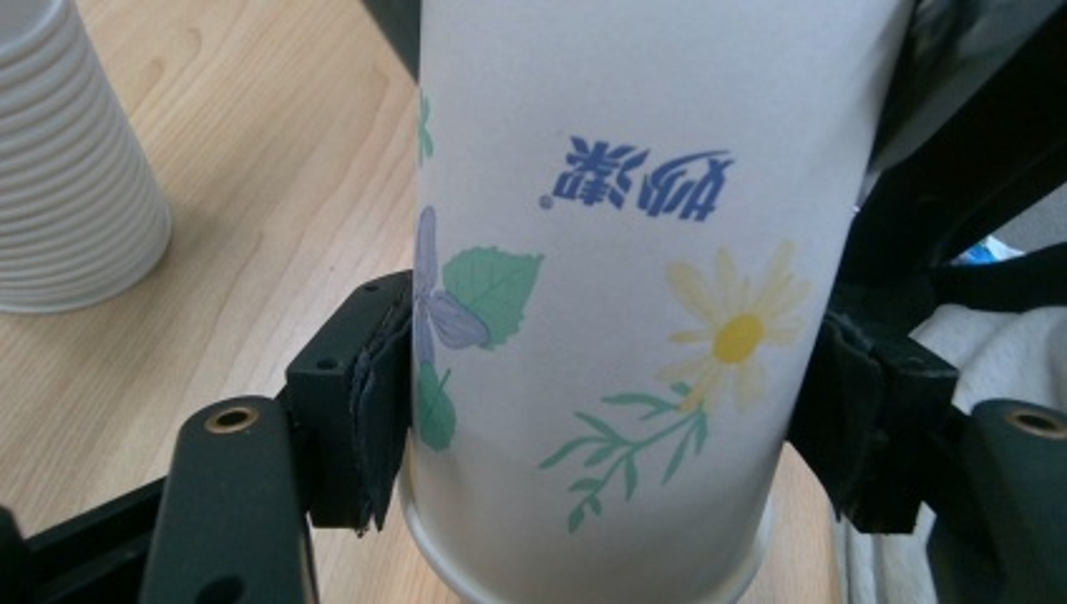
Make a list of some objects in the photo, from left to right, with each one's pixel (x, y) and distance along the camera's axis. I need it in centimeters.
- white ribbed plastic cup: [84, 215], 17.5 cm
- light gray cloth: [995, 353], 25.1 cm

